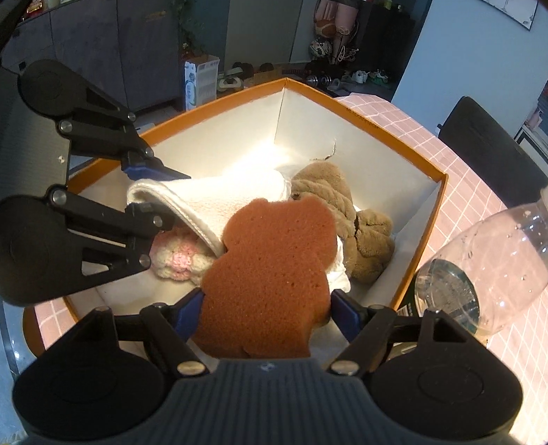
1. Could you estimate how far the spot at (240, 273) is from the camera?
12.3cm
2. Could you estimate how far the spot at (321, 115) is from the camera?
28.4cm
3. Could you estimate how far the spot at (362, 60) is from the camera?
239.2cm
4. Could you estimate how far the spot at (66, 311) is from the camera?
19.0cm
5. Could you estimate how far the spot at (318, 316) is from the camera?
11.3cm
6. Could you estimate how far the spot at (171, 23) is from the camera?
112.2cm
